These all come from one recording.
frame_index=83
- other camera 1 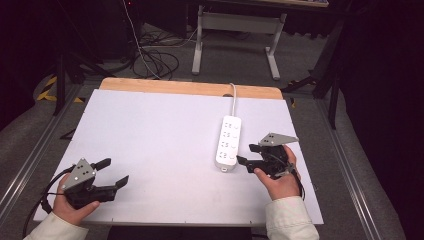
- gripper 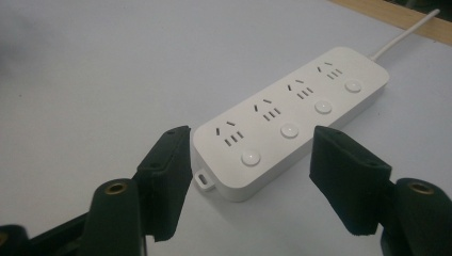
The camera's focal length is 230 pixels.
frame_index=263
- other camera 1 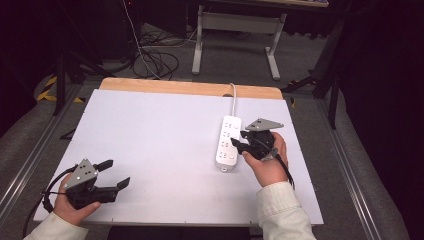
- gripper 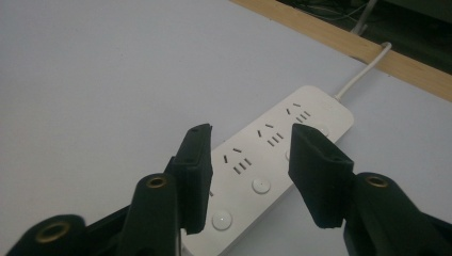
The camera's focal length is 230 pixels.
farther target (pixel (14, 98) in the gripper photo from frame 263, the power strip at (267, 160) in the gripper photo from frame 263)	pixel (14, 98) in the gripper photo from frame 263
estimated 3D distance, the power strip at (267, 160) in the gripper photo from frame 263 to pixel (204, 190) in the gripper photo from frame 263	13.4 cm
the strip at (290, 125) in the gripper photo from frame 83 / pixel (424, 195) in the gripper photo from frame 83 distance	13.9 cm
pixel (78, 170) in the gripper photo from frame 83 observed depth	21.8 cm
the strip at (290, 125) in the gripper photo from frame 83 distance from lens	19.9 cm
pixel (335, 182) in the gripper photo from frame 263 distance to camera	7.3 cm
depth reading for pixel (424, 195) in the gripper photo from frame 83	6.2 cm
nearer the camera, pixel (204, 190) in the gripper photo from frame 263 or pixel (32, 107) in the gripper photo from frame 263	pixel (204, 190) in the gripper photo from frame 263
